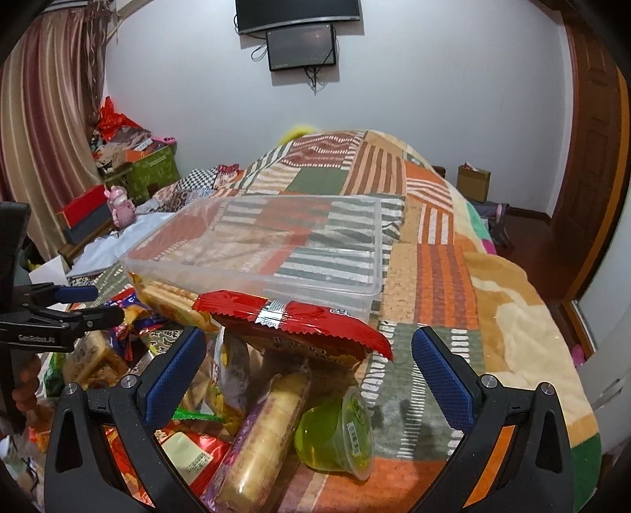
Distance of pixel (x=322, y=135) from camera < 60 inches? (yes/no)
Yes
Straight-line distance, pixel (x=426, y=84) to pixel (x=397, y=90)? Answer in a sentence.
The 3D distance between pixel (x=426, y=84) and pixel (x=397, y=90) comes to 7.7 inches.
Which lies at a shorter distance from the camera: pixel (x=507, y=227) or pixel (x=375, y=163)? Answer in a sentence.
Of pixel (x=507, y=227) and pixel (x=375, y=163), the camera is closer to pixel (x=375, y=163).
More than 70 inches between the camera and pixel (x=397, y=90)? (yes/no)
No
Need depth of pixel (x=426, y=84) from the camera. Answer in a sentence.
From where the picture was taken, pixel (x=426, y=84) is about 41.6 inches away.
Give the 3D distance separating pixel (x=247, y=405) and pixel (x=259, y=169). Answer in a sentence.
Pixel (x=259, y=169) lies at a distance from pixel (x=247, y=405) of about 22.7 inches.
How far from pixel (x=507, y=227) is pixel (x=322, y=135)? Answer in a sentence.
The 3D distance between pixel (x=322, y=135) and pixel (x=507, y=227) comes to 62.2 inches.
